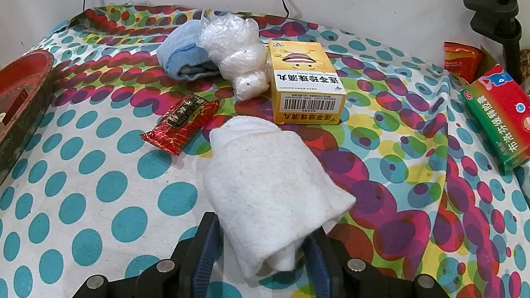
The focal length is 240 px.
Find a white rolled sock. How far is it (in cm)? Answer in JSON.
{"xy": [270, 186], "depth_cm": 9.4}
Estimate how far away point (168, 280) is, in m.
0.069
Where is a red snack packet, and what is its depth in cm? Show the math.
Position in the image: (180, 123)
Opposite edges: (170, 108), (195, 135)
Span in pixels = √((195 − 170)² + (135 − 108)²) = 37 px
True span ≈ 2.5 cm
Distance = focal length × true span ÷ span in pixels = 240 × 2.5 ÷ 37 = 16.2 cm
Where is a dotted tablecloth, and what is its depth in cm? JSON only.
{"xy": [100, 205], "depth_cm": 13.2}
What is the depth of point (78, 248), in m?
0.112
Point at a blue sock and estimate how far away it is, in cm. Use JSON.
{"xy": [184, 55], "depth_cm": 18.6}
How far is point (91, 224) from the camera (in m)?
0.123
